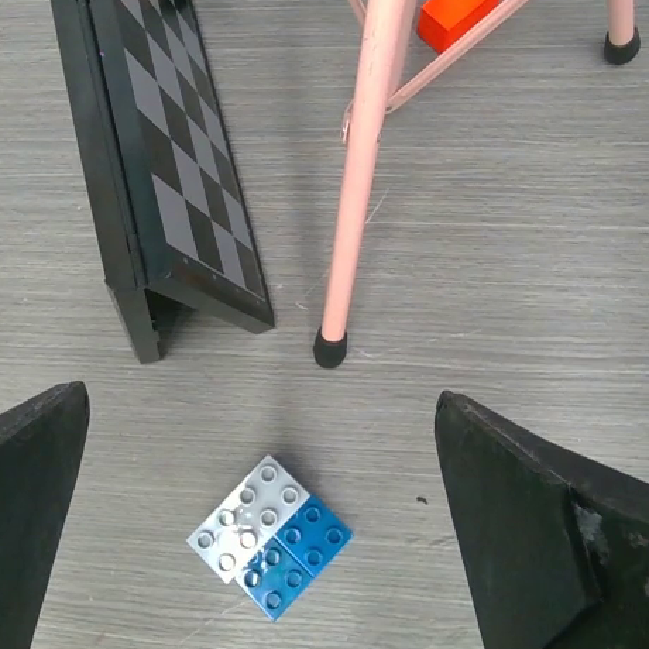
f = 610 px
[INFO] fingertips to the blue brick @ x=312, y=536 along approach axis (cm): 4.5
[INFO] the blue brick @ x=312, y=536 lateral offset (cm; count right as positive): +2.7
